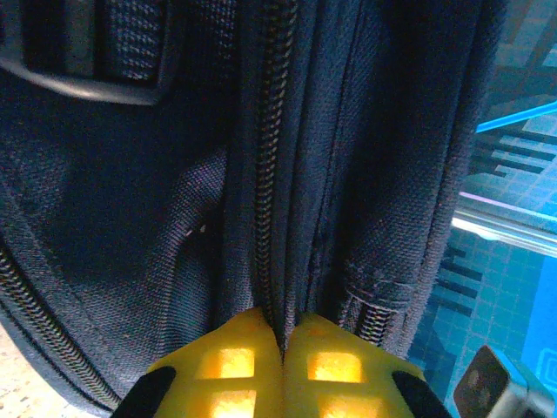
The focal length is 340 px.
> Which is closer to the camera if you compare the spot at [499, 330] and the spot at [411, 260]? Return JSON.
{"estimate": "spot at [411, 260]"}
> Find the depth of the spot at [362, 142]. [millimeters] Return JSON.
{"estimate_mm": 91}
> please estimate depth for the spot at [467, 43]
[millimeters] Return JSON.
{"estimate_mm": 74}
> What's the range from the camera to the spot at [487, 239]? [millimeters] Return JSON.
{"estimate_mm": 799}
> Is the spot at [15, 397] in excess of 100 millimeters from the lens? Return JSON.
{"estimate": true}
